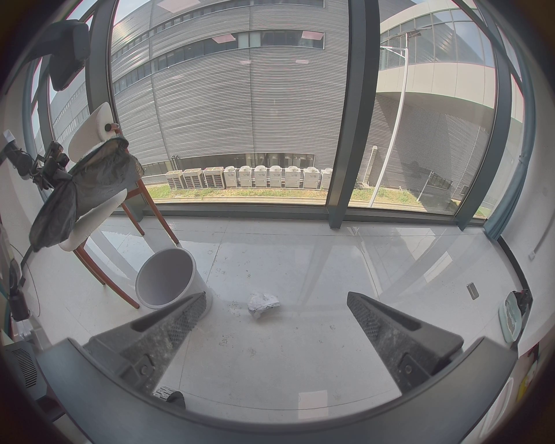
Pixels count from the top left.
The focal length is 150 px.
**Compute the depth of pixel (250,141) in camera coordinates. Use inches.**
about 29.8 inches

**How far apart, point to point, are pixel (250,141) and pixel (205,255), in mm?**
about 659 millimetres

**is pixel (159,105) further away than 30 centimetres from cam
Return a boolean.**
true

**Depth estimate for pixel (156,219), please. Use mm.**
about 969 millimetres

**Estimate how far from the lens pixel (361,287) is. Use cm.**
about 61.3 centimetres

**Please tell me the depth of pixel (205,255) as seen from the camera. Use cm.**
about 75.2 centimetres

